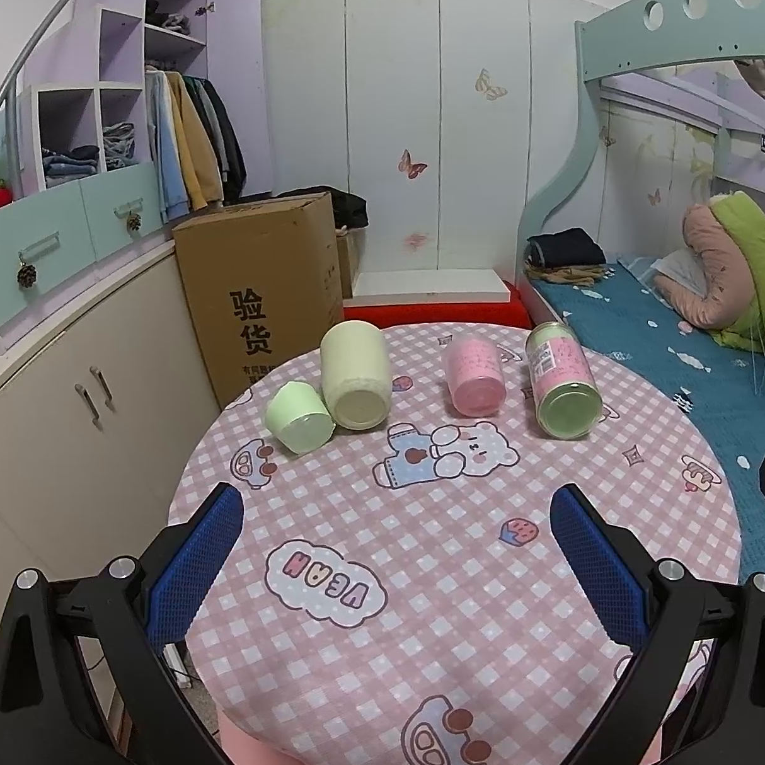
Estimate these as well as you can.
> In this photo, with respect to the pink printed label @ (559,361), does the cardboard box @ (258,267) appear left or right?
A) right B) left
B
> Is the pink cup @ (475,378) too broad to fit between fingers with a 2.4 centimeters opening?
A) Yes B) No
A
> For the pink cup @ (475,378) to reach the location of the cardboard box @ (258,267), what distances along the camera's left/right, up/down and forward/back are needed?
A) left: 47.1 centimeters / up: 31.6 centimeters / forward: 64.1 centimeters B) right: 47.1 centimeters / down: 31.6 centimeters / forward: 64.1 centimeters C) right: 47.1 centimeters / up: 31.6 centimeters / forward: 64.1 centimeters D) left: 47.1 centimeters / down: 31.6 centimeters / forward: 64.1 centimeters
A
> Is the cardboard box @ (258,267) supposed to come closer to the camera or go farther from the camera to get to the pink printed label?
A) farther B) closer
B
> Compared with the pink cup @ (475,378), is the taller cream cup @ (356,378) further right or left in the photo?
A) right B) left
B
